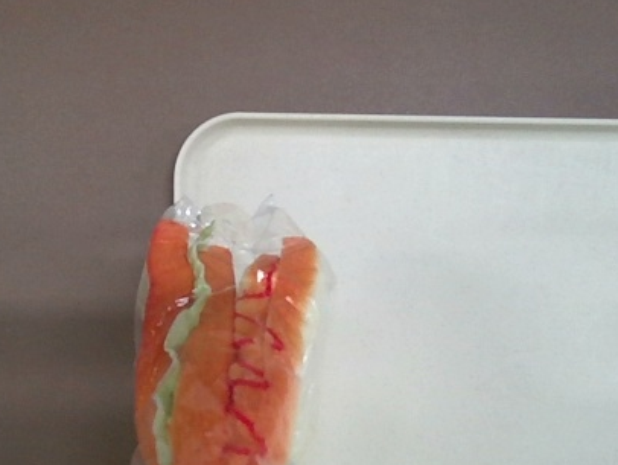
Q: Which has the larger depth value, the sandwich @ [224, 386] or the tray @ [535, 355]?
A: tray
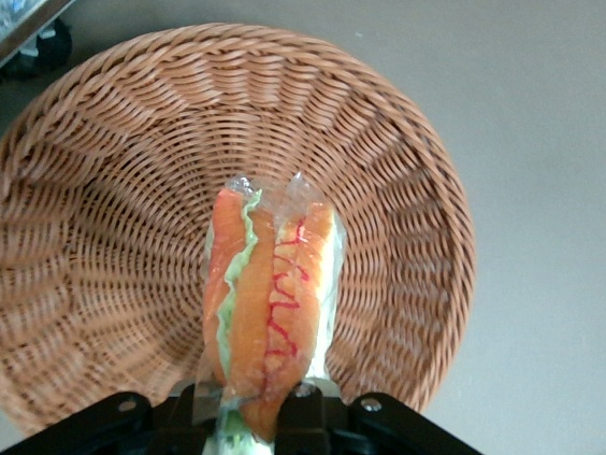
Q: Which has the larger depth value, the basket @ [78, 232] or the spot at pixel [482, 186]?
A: spot at pixel [482, 186]
